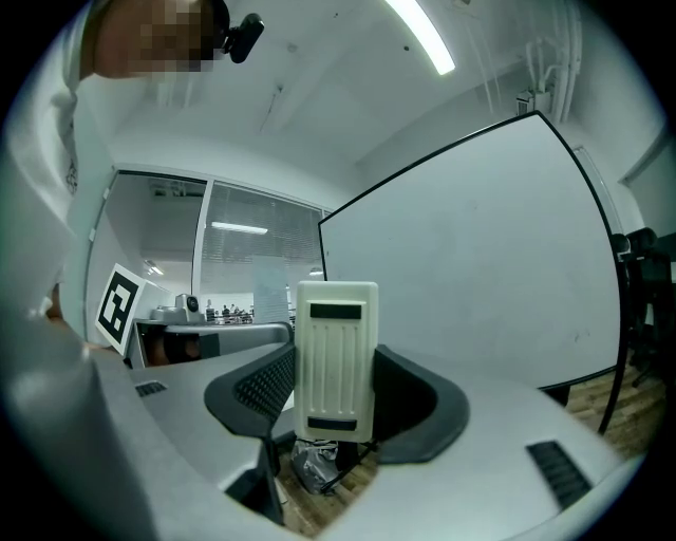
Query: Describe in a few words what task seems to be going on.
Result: Gripping a pale, ridged rectangular object
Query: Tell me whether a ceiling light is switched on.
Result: Yes, a ceiling light is on.
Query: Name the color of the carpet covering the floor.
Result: There's no carpet visible; the floor looks like wood.
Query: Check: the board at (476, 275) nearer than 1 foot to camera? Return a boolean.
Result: False
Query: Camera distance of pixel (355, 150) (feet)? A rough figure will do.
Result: 8
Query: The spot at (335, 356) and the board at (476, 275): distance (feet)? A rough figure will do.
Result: 2
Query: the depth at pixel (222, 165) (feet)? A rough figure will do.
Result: 4
